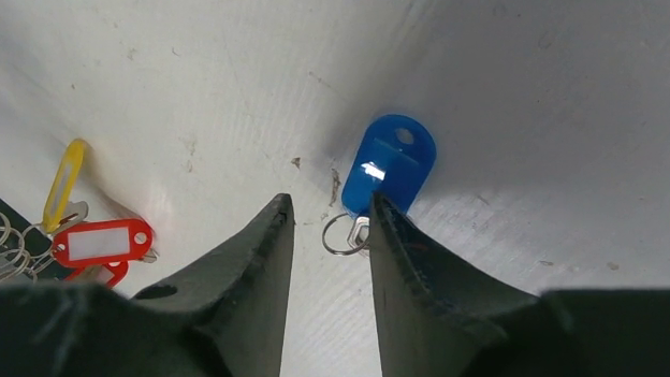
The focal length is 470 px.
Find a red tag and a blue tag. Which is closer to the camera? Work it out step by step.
Red tag: pixel (117, 240), depth ≈ 24.5 cm
Blue tag: pixel (395, 156), depth ≈ 13.3 cm
Depths: 13.3 < 24.5
Closer: blue tag
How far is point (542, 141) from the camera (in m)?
0.115
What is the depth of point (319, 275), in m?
0.195
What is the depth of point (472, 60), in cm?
11.3
